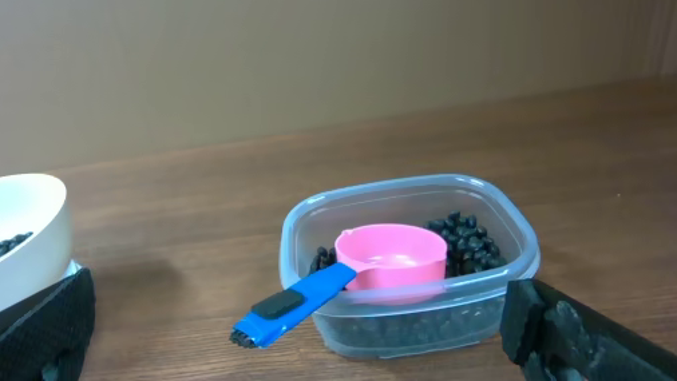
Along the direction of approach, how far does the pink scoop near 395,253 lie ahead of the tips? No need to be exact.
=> 18 centimeters
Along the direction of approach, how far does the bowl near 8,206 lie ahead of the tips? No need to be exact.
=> 26 centimeters
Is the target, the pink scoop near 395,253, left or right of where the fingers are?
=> right
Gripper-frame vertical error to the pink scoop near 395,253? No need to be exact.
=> 14 centimeters down
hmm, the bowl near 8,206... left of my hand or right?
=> left
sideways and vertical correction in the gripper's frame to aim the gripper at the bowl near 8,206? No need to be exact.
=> 27 centimeters left and 15 centimeters down
